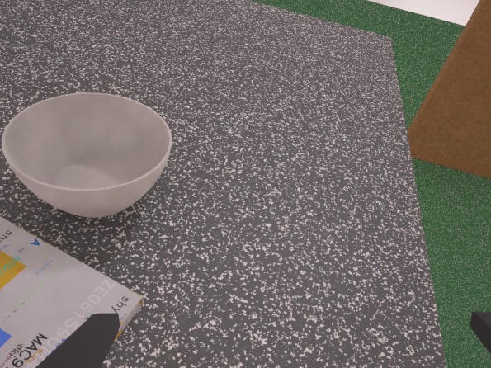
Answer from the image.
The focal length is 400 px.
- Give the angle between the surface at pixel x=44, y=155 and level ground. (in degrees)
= 60
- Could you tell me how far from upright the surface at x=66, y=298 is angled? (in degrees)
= 90
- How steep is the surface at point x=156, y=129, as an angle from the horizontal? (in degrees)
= 75
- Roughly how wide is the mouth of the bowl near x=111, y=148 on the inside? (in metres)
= 0.162
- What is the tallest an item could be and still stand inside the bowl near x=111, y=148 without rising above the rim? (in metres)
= 0.073
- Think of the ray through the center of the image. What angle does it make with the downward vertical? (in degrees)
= 48
